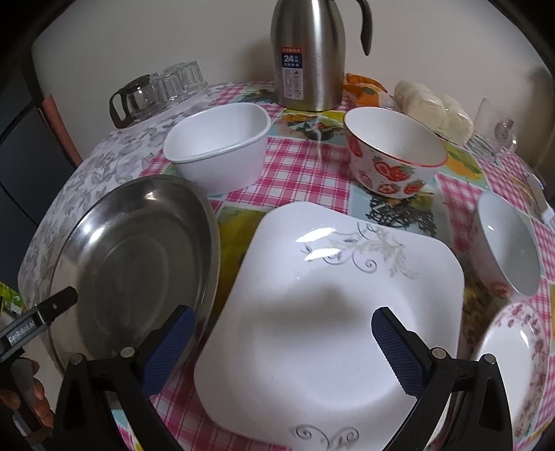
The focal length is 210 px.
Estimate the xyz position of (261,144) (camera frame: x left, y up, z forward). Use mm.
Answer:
(18, 88, 172)

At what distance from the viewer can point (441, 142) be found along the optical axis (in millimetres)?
158

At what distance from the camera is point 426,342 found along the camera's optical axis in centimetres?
11.8

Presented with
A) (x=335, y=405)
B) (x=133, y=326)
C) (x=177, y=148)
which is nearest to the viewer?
(x=335, y=405)

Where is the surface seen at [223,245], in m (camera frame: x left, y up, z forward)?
(0.051, -0.001, 0.184)

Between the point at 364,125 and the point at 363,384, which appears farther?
the point at 364,125

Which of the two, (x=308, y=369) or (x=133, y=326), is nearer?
(x=308, y=369)

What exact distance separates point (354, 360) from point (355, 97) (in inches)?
15.61

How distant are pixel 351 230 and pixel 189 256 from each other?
0.139 meters

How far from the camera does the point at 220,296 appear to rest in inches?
6.34

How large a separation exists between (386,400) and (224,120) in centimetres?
31.4

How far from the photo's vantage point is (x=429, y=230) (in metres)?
0.177

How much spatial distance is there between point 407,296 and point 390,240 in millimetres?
46

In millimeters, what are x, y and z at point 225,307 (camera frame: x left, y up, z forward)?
(35, -40, 127)

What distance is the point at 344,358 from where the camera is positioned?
4.92 inches

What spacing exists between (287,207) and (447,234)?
17.0cm

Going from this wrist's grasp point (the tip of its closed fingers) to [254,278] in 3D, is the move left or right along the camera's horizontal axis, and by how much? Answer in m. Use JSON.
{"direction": "left", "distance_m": 0.019}

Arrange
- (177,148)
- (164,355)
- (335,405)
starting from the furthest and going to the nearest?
(177,148)
(335,405)
(164,355)

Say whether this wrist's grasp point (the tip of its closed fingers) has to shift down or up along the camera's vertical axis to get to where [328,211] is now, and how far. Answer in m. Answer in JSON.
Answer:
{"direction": "up", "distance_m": 0.062}

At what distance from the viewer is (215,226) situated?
15.4cm

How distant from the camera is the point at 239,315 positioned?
12.9 cm

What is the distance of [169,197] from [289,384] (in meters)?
0.200

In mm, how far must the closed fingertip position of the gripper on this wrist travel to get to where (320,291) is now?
35

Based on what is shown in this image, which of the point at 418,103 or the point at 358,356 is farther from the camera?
the point at 418,103

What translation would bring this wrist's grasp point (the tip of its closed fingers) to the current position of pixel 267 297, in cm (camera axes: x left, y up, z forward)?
(1.0, -0.1, 1.6)

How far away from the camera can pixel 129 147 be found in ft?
1.031

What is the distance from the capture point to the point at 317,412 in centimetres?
10.5
